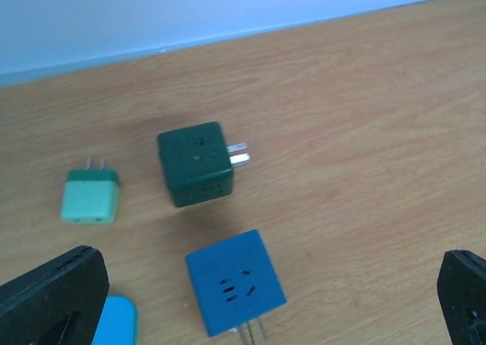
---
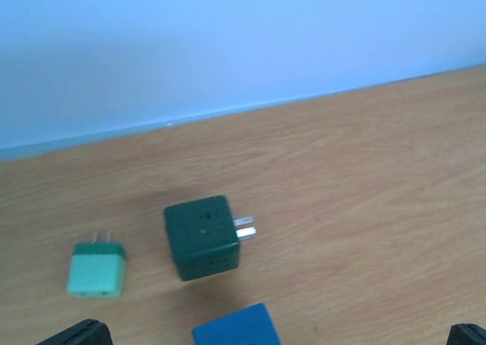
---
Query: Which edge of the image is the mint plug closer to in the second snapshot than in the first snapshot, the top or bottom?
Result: bottom
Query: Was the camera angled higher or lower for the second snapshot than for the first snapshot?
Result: higher
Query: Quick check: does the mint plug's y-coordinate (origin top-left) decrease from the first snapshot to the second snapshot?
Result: no
